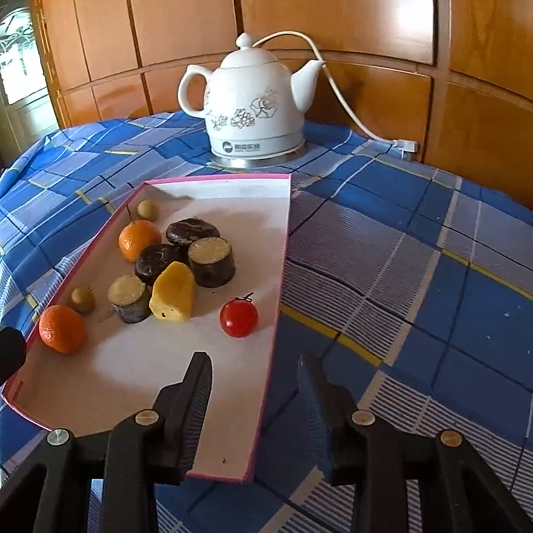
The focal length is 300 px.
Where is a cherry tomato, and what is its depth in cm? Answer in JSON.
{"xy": [237, 314], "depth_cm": 19.5}
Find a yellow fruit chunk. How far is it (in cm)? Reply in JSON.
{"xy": [174, 287], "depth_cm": 20.9}
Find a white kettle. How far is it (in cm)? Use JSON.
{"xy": [253, 110], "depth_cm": 35.2}
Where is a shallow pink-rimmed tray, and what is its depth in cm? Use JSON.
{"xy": [84, 392], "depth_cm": 18.4}
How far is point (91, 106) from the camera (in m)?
0.950
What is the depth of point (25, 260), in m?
0.280
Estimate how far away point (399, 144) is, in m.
0.407
